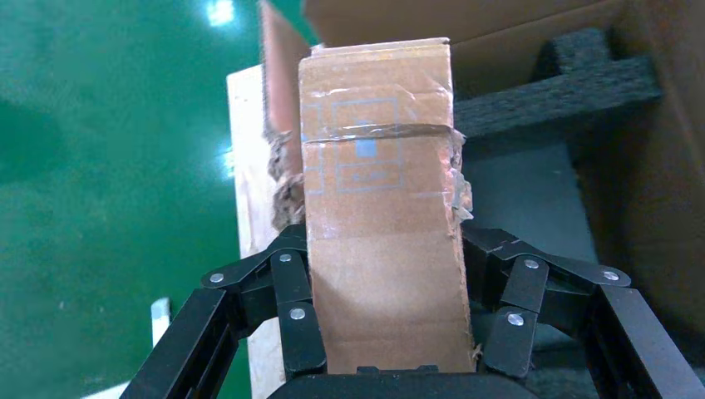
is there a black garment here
no
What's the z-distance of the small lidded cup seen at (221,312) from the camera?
The camera can't see the small lidded cup from here.
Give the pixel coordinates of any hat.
I can't spot any hat.
